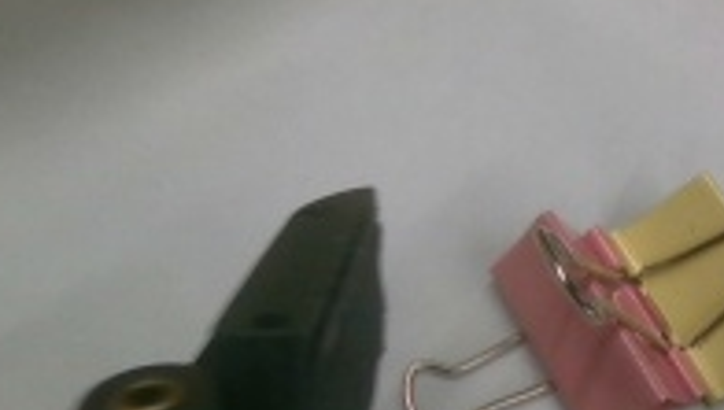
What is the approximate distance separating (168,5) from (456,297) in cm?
9.7

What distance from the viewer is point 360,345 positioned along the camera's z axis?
87 mm

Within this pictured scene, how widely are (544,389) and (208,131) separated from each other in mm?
88

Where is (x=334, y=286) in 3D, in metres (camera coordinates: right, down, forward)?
(-0.002, 0.008, 0.080)

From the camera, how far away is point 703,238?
0.161 metres

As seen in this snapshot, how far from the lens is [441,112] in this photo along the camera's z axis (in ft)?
0.624

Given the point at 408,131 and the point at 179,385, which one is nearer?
the point at 179,385

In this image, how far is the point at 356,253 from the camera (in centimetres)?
8.8

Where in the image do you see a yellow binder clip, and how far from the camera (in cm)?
(692,275), 16.1 cm

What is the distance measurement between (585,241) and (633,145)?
4.3 centimetres

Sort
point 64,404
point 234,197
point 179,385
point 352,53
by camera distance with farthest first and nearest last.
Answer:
point 352,53 > point 234,197 > point 64,404 > point 179,385

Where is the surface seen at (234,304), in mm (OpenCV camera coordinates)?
(-12, 9, 78)

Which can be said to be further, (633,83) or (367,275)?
(633,83)

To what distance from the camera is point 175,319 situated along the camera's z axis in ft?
0.496

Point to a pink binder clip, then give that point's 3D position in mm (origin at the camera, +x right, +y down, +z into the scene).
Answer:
(589, 352), at (43, 28, 147)

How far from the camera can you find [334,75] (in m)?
0.191

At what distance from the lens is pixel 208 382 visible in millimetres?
71

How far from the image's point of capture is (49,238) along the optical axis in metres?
0.157

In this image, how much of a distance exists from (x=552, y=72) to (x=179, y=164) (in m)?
0.096
